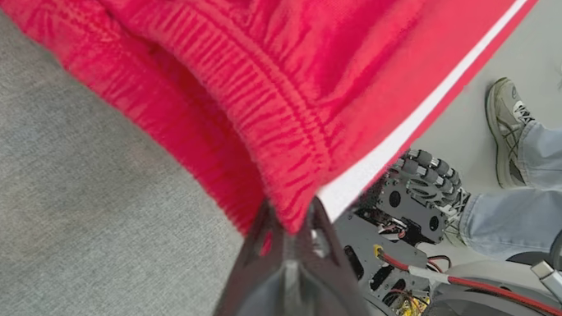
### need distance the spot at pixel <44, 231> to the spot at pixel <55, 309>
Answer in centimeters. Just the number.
3.8

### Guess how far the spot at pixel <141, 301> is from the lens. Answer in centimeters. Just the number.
20.2

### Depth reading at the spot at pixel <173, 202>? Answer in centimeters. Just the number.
20.6

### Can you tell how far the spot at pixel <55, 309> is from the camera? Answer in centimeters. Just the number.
17.6

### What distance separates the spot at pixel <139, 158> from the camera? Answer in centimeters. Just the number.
19.2

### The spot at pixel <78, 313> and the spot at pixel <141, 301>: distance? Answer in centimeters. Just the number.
3.0

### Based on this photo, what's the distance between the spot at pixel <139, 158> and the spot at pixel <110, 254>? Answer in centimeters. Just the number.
4.8

